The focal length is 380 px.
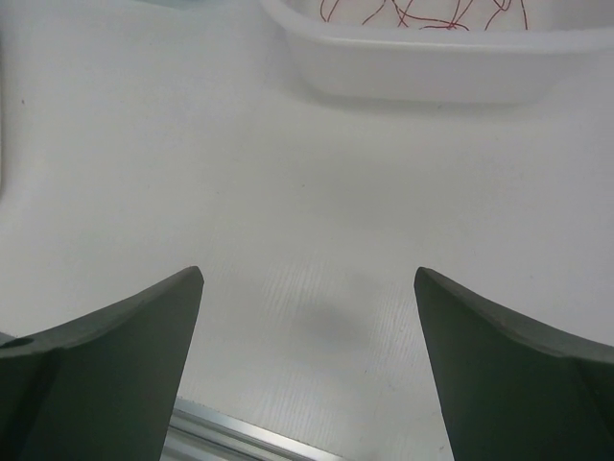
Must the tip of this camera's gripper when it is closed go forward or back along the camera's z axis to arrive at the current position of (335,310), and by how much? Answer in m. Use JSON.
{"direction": "forward", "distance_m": 0.249}

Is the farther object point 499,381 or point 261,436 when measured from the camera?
point 261,436

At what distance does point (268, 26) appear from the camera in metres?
0.468

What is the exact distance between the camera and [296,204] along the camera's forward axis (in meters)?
0.422

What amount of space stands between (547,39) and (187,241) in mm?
383

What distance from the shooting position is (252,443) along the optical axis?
0.383 m

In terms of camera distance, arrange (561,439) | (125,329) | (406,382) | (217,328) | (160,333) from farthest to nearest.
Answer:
(217,328), (406,382), (160,333), (125,329), (561,439)

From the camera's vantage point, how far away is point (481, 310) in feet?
0.322

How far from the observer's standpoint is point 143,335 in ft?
0.328

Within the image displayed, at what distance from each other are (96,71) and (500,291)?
552 mm

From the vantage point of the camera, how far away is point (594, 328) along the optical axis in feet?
1.222

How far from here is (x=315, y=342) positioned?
0.394 m

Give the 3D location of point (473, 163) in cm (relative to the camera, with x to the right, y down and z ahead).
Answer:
(18.3, -8.0, 41.3)

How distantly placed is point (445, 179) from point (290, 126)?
0.187 m

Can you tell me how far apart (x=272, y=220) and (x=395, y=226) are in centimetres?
13.6

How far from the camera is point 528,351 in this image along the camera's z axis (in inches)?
2.85

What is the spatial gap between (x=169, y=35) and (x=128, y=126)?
13.2 cm

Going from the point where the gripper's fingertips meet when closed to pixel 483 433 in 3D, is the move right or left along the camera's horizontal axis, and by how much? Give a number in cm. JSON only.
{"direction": "right", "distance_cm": 4.5}

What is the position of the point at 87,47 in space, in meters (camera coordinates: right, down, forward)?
(-0.289, -0.247, 0.486)

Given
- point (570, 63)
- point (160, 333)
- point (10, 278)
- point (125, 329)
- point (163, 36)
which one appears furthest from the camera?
point (163, 36)

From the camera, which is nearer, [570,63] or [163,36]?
[570,63]

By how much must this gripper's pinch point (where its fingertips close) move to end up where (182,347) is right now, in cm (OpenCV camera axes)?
(-4.3, 2.1, -1.9)

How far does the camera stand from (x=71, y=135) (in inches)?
18.27

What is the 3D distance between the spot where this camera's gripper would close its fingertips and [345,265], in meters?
0.260

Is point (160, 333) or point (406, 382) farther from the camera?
point (406, 382)

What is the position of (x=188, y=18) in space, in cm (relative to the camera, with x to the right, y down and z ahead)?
(-15.5, -28.0, 48.0)

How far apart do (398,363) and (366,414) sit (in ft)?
0.198
